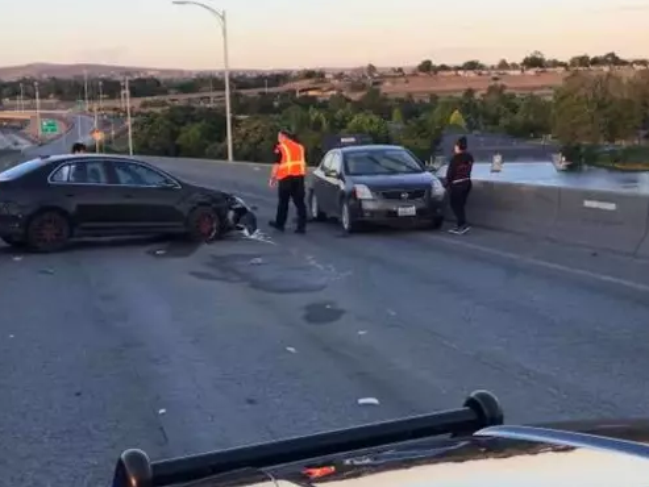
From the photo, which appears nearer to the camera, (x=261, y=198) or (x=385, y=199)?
(x=385, y=199)

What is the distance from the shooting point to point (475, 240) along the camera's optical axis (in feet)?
63.8

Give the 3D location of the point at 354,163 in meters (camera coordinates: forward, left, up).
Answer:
(21.31, -0.56, 1.47)

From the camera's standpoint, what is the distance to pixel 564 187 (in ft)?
62.9

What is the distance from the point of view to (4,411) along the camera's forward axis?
8.15 metres

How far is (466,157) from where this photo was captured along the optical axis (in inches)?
811

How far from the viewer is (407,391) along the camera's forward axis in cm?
835

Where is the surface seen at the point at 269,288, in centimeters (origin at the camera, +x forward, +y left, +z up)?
(1417, 67, -55)

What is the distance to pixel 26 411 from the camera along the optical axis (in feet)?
26.7

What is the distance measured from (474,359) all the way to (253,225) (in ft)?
38.9

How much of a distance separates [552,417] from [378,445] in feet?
13.1

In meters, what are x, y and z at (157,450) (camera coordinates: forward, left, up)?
(6.95, 0.99, -1.23)

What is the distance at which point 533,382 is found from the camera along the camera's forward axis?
859 cm

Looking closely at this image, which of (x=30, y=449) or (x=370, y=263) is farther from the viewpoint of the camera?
(x=370, y=263)

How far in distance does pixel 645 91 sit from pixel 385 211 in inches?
399

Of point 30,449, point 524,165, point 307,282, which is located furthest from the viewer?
point 524,165

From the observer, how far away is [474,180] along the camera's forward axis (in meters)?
22.5

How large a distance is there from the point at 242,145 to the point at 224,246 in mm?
58866

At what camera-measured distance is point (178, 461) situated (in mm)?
3517

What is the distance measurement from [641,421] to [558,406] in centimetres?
390

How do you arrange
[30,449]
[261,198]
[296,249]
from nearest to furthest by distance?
[30,449], [296,249], [261,198]

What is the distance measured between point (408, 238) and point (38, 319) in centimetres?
885

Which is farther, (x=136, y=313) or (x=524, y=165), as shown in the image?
(x=524, y=165)
